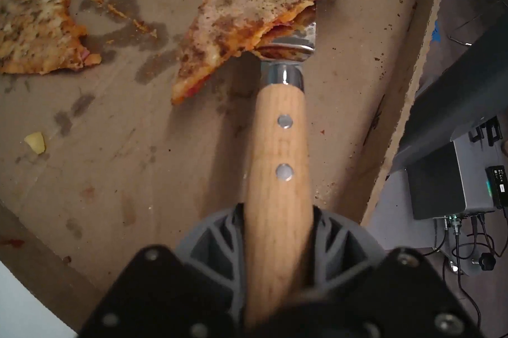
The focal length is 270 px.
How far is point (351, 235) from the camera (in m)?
0.093
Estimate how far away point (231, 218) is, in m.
0.103
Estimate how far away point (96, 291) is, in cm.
15.3
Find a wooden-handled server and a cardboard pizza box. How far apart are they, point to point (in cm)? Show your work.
Wooden-handled server: pixel (278, 196), depth ≈ 10.6 cm
Cardboard pizza box: pixel (132, 167), depth ≈ 18.9 cm
Gap across the image ≈ 10.6 cm
Depth gap = 18.9 - 10.6 = 8.3 cm
Total distance = √(gap across the image² + depth gap²) = √(10.6² + 8.3²) = 13.5 cm
